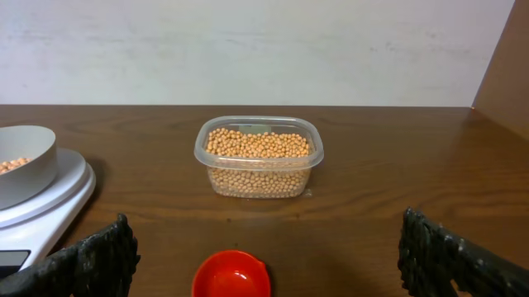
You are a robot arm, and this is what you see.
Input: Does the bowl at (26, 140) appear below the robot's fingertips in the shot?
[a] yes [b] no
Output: b
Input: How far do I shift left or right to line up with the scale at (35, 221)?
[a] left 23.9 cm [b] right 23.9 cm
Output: a
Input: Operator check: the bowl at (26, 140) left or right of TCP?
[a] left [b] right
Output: a
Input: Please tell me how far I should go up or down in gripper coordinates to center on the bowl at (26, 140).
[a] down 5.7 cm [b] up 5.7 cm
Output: a
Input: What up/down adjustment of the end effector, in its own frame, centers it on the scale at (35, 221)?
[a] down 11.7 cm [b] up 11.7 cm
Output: a
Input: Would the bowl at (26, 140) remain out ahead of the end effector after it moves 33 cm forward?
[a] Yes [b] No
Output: b
